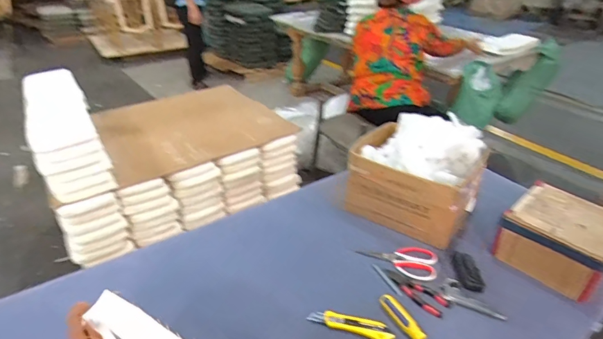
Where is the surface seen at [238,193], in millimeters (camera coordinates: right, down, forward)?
(-324, 122, 1996)

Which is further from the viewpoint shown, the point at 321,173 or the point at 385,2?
the point at 321,173

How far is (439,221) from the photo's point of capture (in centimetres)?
94.5

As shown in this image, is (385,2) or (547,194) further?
(385,2)

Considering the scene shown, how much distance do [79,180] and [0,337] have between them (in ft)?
3.043

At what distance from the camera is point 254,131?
79.20 inches

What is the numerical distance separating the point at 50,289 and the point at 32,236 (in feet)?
5.346

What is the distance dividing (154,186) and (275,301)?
1.028m

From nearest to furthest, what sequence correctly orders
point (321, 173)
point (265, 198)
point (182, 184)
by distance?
point (182, 184), point (265, 198), point (321, 173)

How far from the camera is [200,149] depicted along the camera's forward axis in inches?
75.96

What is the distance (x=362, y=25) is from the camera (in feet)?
8.133

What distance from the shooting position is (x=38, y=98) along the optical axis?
1.804 meters

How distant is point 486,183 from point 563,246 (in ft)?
1.114

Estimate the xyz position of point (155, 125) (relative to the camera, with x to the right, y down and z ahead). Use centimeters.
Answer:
(-73.4, -22.1, 196.5)

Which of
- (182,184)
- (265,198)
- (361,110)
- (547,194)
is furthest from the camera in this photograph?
(361,110)

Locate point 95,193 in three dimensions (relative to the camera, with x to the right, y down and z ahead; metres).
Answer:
(-0.840, 0.098, 1.597)

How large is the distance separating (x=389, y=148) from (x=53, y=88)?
1.688 m

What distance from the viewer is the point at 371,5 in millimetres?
2509

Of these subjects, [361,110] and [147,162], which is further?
[361,110]

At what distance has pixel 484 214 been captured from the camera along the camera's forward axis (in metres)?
1.085

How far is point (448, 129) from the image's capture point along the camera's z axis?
988mm

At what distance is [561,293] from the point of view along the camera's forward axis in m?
0.887

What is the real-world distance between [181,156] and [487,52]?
1.883 m
